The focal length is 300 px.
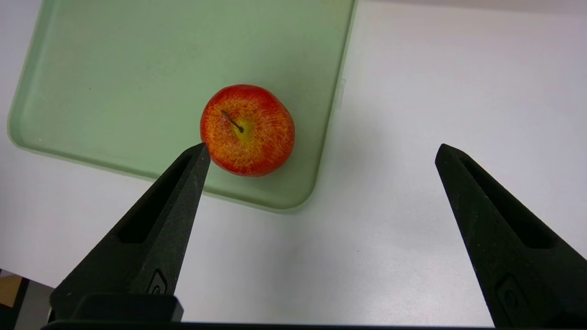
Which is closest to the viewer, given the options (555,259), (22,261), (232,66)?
(555,259)

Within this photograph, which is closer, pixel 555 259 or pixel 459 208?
pixel 555 259

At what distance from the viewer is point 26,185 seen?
13.85 inches

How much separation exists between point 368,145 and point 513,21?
0.571 ft

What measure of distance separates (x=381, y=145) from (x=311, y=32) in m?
0.137

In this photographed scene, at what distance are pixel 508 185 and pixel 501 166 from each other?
0.017 meters

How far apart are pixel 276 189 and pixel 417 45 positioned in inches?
7.63

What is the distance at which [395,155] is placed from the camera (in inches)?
10.85

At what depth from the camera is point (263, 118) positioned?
229 millimetres

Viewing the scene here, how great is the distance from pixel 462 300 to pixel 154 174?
31.8 centimetres

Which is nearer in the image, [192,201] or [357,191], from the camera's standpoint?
[192,201]

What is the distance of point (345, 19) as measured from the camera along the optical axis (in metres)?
0.298

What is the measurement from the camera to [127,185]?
0.325m

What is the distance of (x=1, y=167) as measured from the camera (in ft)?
1.186

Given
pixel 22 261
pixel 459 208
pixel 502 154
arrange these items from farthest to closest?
pixel 22 261
pixel 502 154
pixel 459 208

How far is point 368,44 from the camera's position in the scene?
293mm

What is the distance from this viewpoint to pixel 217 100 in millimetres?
237

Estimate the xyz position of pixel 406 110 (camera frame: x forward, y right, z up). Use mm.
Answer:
(278, 104, 53)

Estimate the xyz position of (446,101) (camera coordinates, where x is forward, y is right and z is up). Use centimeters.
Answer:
(27.3, 13.9, 6.0)

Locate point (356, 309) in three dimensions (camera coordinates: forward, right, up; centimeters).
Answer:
(26.6, 5.4, -12.8)

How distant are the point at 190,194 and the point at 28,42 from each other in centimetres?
44.8

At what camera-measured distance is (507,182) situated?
255 mm

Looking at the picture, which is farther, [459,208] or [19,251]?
[19,251]
